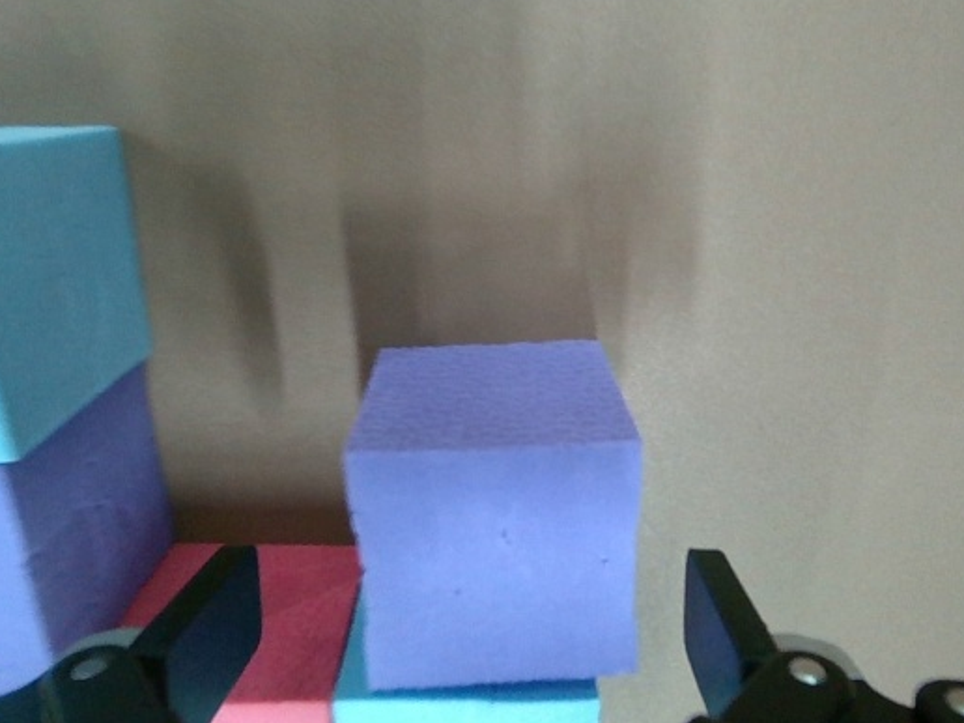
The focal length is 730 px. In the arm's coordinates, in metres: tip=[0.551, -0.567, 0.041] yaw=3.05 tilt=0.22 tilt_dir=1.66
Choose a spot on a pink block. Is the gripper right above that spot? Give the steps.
Pink block: pixel (273, 714)
Where the gripper would land: (472, 590)
Gap right in the picture ≈ -0.044 m
Gap up in the picture ≈ -0.022 m
Picture right, in the arm's axes = (cos(yaw), sin(yaw)) = (cos(3.05), sin(3.05)) = (-0.996, 0.091)
Picture up, in the arm's axes = (-sin(yaw), cos(yaw)) = (-0.091, -0.996)
Move = gap right × picture right + gap up × picture up = -0.044 × (-0.996, 0.091) + (-0.022) × (-0.091, -0.996) = (0.046, 0.018) m
Goal = tip + move = (0.551, -0.567) + (0.046, 0.018) = (0.597, -0.549) m
Length of the move = √(0.046² + 0.018²) = 0.049 m
Lined up (within 0.02 m)? 0.049 ≥ 0.02, so no
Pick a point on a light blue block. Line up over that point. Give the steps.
Light blue block: pixel (28, 281)
Where the gripper would land: (472, 590)
Gap right in the picture ≈ -0.085 m
Gap up in the picture ≈ 0.075 m
Picture right, in the arm's axes = (cos(yaw), sin(yaw)) = (cos(3.05), sin(3.05)) = (-0.996, 0.091)
Picture up, in the arm's axes = (-sin(yaw), cos(yaw)) = (-0.091, -0.996)
Move = gap right × picture right + gap up × picture up = -0.085 × (-0.996, 0.091) + 0.075 × (-0.091, -0.996) = (0.078, -0.082) m
Goal = tip + move = (0.551, -0.567) + (0.078, -0.082) = (0.629, -0.649) m
Length of the move = √(0.078² + (-0.082)²) = 0.113 m
Lined up already (within 0.02 m)? 0.113 ≥ 0.02, so no
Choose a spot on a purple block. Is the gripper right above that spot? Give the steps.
Purple block: pixel (494, 456)
Where the gripper would land: (472, 590)
Gap right in the picture ≈ 0.006 m
Gap up in the picture ≈ 0.042 m
Picture right, in the arm's axes = (cos(yaw), sin(yaw)) = (cos(3.05), sin(3.05)) = (-0.996, 0.091)
Picture up, in the arm's axes = (-sin(yaw), cos(yaw)) = (-0.091, -0.996)
Move = gap right × picture right + gap up × picture up = 0.006 × (-0.996, 0.091) + 0.042 × (-0.091, -0.996) = (-0.010, -0.041) m
Goal = tip + move = (0.551, -0.567) + (-0.010, -0.041) = (0.541, -0.608) m
Length of the move = √((-0.010)² + (-0.041)²) = 0.042 m
Lined up (within 0.02 m)? 0.042 ≥ 0.02, so no
